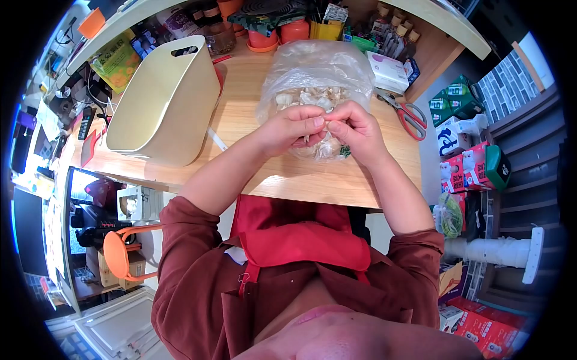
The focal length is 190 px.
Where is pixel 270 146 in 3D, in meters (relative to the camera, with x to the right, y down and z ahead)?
(-0.029, -0.054, 0.266)

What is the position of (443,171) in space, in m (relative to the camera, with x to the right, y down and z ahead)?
(1.191, -0.092, 1.066)

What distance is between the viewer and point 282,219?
62.0 cm

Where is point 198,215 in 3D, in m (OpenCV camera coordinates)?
(-0.149, 0.052, 0.269)

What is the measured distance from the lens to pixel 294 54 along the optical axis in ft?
1.04

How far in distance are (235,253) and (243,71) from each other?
1.343 ft

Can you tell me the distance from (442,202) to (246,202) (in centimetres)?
116.9

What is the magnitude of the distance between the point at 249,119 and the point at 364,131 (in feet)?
0.79

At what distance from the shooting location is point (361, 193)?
343mm

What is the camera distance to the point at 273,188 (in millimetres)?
341

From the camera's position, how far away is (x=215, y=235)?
0.30m

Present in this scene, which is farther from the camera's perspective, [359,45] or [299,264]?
[359,45]

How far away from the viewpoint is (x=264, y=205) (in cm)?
57.5

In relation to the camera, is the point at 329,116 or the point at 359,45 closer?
the point at 329,116

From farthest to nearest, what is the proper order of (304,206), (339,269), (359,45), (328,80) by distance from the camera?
(304,206), (359,45), (328,80), (339,269)

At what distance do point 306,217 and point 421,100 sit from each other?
5.136 ft

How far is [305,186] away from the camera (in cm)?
34.5

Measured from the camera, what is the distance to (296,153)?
0.35 m

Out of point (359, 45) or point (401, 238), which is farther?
point (359, 45)

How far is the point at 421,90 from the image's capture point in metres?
0.32

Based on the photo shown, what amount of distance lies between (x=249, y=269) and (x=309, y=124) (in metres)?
0.21

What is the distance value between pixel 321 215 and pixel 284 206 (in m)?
0.13

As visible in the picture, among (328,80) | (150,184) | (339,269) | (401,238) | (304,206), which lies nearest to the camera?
(339,269)
